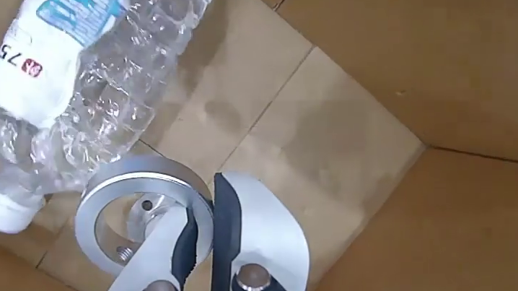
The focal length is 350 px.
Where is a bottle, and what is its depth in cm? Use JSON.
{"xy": [86, 58], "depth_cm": 15.6}
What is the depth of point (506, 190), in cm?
17.1
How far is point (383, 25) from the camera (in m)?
0.15
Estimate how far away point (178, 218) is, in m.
0.11
